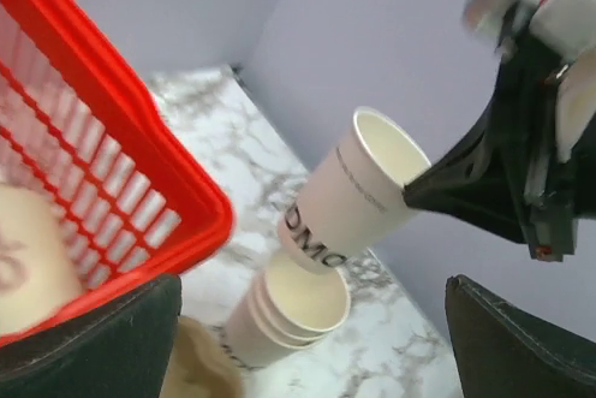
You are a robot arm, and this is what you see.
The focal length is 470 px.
How far are you from the red basket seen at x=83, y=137? Measure from the fingertips. In millimetres, please. Roughly is fine. Return JSON.
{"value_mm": 257}

